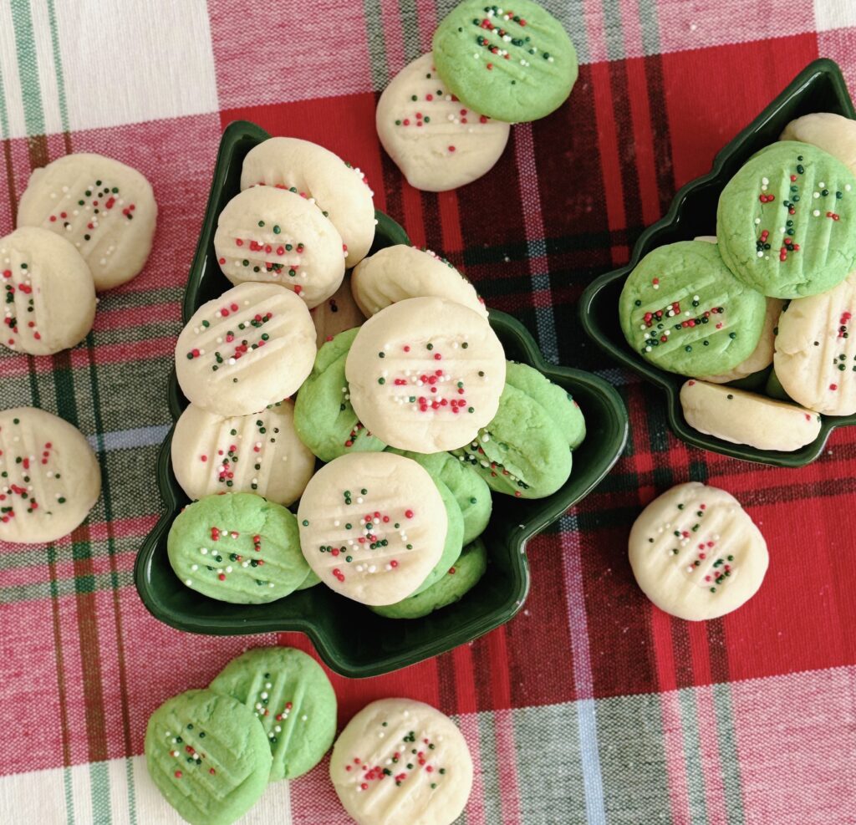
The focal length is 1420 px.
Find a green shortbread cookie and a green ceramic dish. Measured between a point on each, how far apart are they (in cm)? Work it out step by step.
Green shortbread cookie: at (689, 311), depth ≈ 44.9 cm
Green ceramic dish: at (323, 606), depth ≈ 43.0 cm
Difference in the image plane ≈ 14.6 cm
Depth difference = 44.9 - 43.0 = 1.9 cm
Straight-line distance = sqrt(difference in the image plane^2 + depth difference^2) = sqrt(14.6^2 + 1.9^2) = 14.7 cm
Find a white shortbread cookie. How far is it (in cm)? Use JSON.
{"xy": [425, 374], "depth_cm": 40.3}
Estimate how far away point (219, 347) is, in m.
0.404
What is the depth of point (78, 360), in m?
0.499
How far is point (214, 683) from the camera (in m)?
0.490
